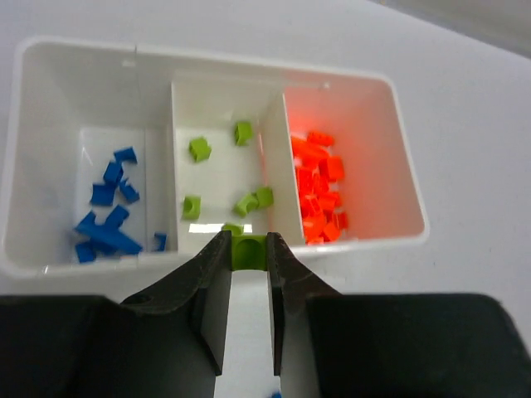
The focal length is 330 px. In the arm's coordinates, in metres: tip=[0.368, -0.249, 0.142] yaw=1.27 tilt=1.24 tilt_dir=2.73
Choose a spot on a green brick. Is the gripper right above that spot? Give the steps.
Green brick: pixel (250, 253)
Spot straight below the gripper: (254, 238)
Gap right in the picture ≈ -0.004 m
Gap up in the picture ≈ -0.008 m
Picture right, in the arm's axes = (cos(yaw), sin(yaw)) = (cos(1.27), sin(1.27)) = (0.296, 0.955)
Picture up, in the arm's axes = (-sin(yaw), cos(yaw)) = (-0.955, 0.296)
Move = gap right × picture right + gap up × picture up = -0.004 × (0.296, 0.955) + (-0.008) × (-0.955, 0.296) = (0.006, -0.006) m
Target = tip + move = (0.368, -0.249) + (0.006, -0.006) = (0.374, -0.255) m
Distance to move = √(0.006² + (-0.006)²) = 0.008 m
Lined up (within 0.02 m)? 0.008 < 0.02, so yes
